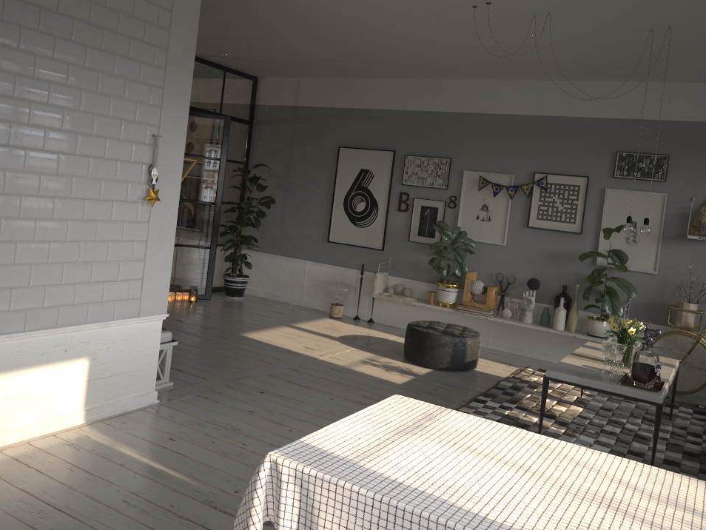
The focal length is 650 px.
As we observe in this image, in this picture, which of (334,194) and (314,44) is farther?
(334,194)

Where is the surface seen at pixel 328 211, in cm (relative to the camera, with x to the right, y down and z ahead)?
(-31, -70, 845)

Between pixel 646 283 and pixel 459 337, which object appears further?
pixel 646 283

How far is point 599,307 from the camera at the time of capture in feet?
21.7

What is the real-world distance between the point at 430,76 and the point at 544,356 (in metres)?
3.39

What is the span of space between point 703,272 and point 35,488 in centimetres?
589

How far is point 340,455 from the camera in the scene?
6.18ft

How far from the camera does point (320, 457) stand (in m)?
1.85

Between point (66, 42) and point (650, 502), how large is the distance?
3330 mm

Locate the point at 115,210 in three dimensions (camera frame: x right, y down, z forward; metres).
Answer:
(-1.40, -0.32, 3.84)

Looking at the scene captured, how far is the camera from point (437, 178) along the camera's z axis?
7650 millimetres

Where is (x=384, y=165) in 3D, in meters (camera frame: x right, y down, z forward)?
(0.39, -1.23, 8.00)

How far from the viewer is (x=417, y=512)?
1609mm

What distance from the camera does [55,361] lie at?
371cm

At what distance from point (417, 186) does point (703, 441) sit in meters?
4.05

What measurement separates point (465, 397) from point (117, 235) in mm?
3030

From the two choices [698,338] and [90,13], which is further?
[698,338]

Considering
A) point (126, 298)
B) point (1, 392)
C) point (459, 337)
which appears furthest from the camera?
point (459, 337)

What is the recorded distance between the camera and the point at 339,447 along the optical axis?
6.37ft

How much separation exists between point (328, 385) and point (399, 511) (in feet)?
12.0

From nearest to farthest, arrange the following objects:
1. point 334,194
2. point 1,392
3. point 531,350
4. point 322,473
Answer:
1. point 322,473
2. point 1,392
3. point 531,350
4. point 334,194

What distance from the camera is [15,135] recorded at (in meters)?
3.24

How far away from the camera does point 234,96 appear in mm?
8625
